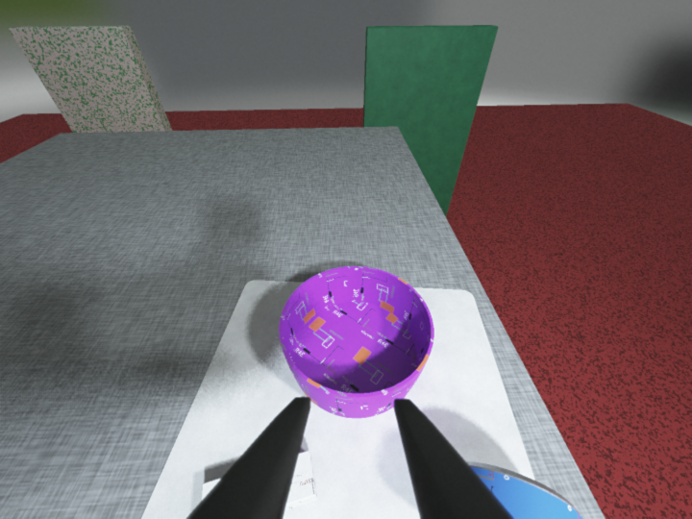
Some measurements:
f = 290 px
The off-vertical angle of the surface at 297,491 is 90 deg.
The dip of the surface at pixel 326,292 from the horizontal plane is 85 deg.
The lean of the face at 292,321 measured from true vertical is 5 deg.
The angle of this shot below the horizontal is 42 deg.
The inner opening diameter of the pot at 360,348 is 150 millimeters.
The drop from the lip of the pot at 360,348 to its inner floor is 59 millimeters.
